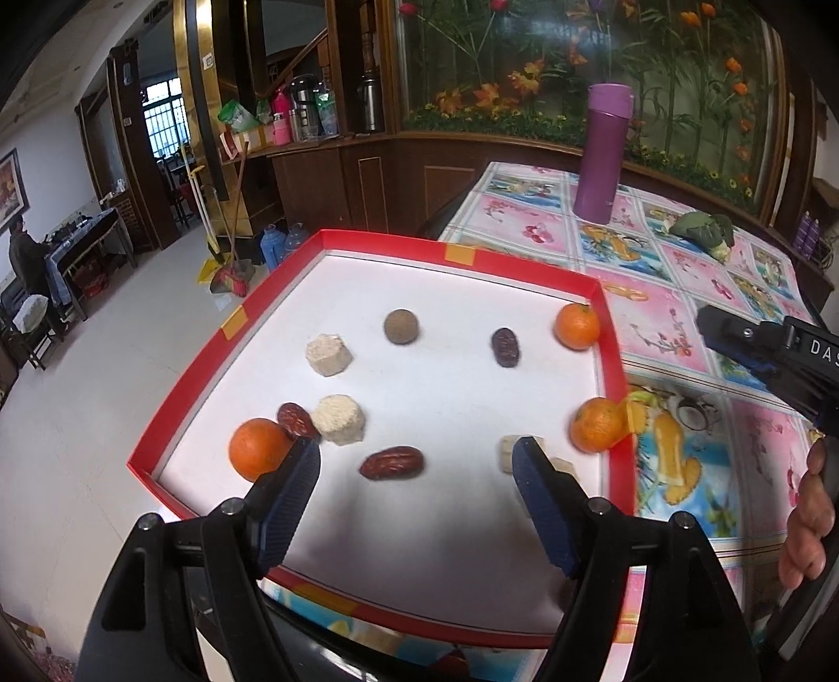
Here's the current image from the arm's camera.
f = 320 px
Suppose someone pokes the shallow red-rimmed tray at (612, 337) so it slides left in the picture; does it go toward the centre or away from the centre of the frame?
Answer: toward the centre
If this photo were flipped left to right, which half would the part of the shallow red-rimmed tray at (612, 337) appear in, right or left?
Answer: left
